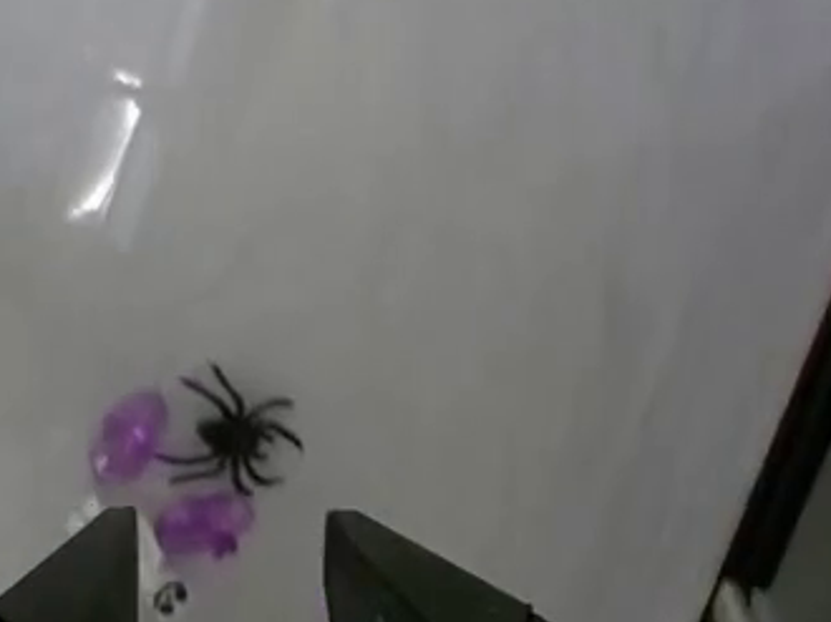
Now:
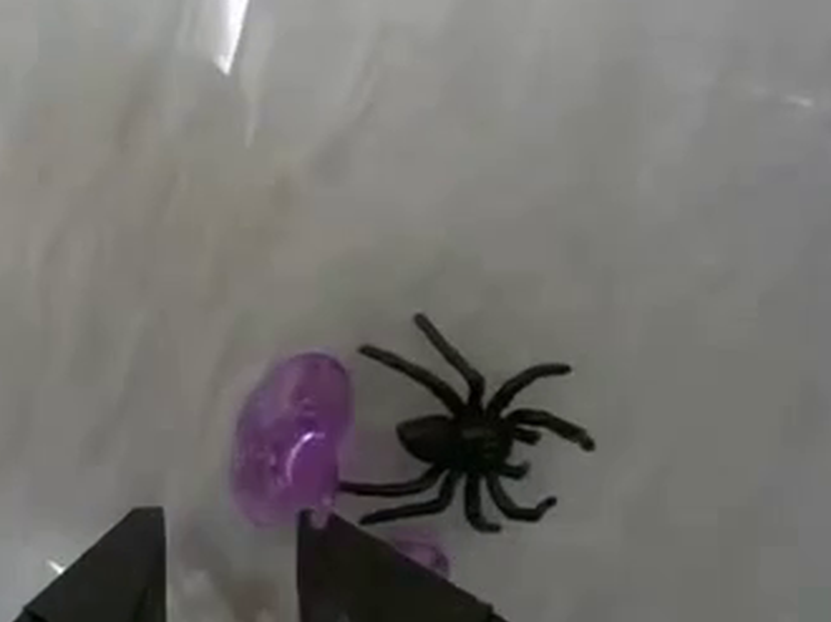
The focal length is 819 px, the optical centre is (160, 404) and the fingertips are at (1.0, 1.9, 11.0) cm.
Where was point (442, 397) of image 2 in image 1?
[222, 411]
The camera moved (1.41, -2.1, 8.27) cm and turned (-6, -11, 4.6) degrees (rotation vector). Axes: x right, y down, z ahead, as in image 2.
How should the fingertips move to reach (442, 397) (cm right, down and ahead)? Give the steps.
Same point in image 1: (222, 411)
Lens distortion: small
Corrected for the turn = (222, 411) rotated by (6, 11, -4.6) degrees = (382, 312)
Shift in y = 312 − 397 = -85 px
Pixels from centre = 312 − 404 = -92 px
Depth = (focal length × move down − pixels from centre × move ahead) ÷ shift = (819 × (-2.1) − (-92) × 8.27) ÷ (-85) = (-1719.9 − (-760.84)) ÷ (-85) = -959.06 ÷ (-85) = 11.3 cm
Right of the camera = (x − centre x) × depth ÷ focal length = (442 − 160) × 11.3 ÷ 819 = 3.9 cm
Down from the camera = (y − centre y) × depth ÷ focal length = (397 − 404) × 11.3 ÷ 819 = -0.1 cm
Offset = (right, down, depth) − fingertips = (3.9, -0.1, 11.3) − (1.0, 1.9, 11.0) = (2.9, -2.0, 0.3) cm
Between the fingers? maybe
